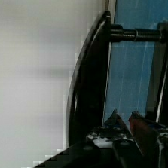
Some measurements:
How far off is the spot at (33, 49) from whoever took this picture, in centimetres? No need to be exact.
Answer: 42
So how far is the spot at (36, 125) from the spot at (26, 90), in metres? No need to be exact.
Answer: 0.07
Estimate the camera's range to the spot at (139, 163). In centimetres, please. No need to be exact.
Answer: 8
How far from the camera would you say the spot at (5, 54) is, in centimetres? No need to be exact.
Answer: 42
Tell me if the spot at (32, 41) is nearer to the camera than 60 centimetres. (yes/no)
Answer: yes
